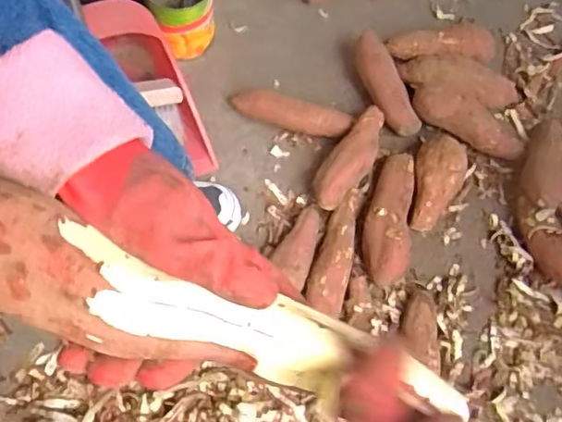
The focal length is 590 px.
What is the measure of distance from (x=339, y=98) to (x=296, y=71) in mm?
84

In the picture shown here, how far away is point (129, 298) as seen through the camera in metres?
0.273

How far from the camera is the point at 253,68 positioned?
924 millimetres

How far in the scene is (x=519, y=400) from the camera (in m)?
0.749

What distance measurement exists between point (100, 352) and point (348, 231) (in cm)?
52.1

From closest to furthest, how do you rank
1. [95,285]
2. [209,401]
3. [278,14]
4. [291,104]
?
[95,285] < [209,401] < [291,104] < [278,14]

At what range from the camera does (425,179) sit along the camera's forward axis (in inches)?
31.82

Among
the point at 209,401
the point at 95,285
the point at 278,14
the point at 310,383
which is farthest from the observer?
the point at 278,14

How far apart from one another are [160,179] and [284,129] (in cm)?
59.8

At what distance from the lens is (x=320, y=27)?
96.3 cm

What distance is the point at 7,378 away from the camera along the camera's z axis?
72.1 centimetres

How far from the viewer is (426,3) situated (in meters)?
0.987

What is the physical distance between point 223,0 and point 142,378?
80.1 centimetres

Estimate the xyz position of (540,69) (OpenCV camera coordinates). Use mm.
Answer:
(420, -228, 948)

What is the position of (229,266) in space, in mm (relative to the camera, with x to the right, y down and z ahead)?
(-25, 27, 286)

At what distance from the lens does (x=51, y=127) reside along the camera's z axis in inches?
10.76

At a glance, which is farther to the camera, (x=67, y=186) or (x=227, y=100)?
(x=227, y=100)

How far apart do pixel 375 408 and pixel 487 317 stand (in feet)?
1.867

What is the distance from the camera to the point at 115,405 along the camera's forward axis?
27.54 inches

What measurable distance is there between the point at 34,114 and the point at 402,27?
2.617 ft

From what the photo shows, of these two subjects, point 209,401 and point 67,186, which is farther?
point 209,401

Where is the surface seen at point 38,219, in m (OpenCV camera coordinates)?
(-0.110, 0.004, 0.265)

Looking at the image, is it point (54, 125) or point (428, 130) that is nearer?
point (54, 125)
